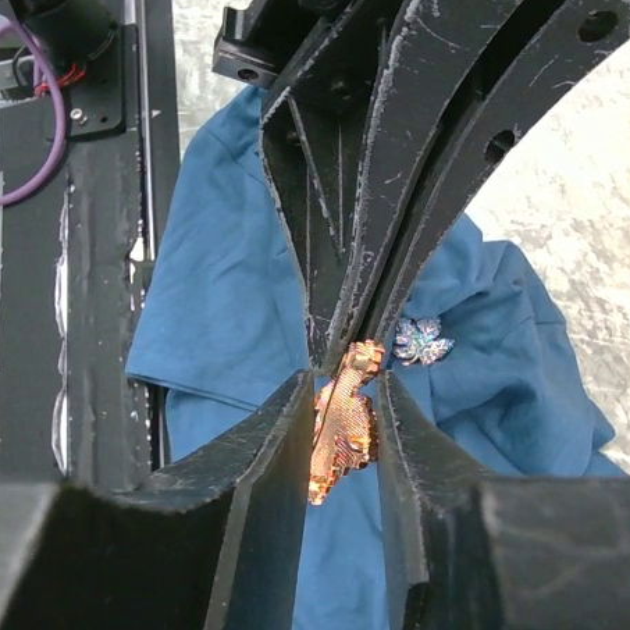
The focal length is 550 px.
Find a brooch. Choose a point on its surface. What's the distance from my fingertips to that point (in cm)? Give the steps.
Where the fingertips would meet: at (343, 384), depth ≈ 14.9 cm
Brooch: at (419, 344), depth ≈ 36.1 cm
Ahead = object depth - fingertip depth = 36.1 - 14.9 = 21.2 cm
Right of the fingertips ≈ 4.2 cm
Down from the fingertips ≈ 0.0 cm
Distance = √(ahead² + right² + down²) = √(21.2² + 4.2² + 0.0²) = 21.6 cm
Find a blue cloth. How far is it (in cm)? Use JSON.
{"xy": [219, 340], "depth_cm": 39.4}
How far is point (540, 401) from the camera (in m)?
0.319
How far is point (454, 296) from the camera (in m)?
0.339
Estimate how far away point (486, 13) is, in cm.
10.5
